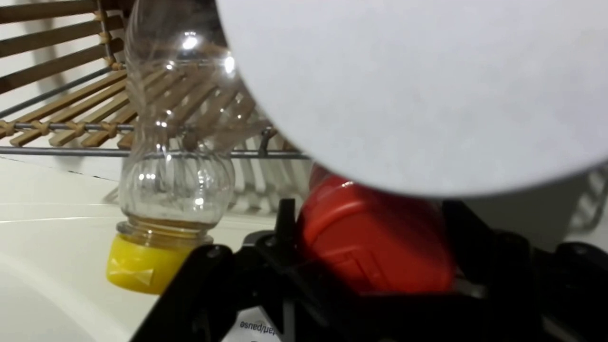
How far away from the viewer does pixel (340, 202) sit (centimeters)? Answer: 12.4 centimeters
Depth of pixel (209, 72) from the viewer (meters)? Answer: 0.132 meters
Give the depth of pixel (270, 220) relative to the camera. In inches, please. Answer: 10.3 inches
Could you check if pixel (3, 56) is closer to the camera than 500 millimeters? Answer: yes
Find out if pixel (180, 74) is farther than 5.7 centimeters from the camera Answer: yes
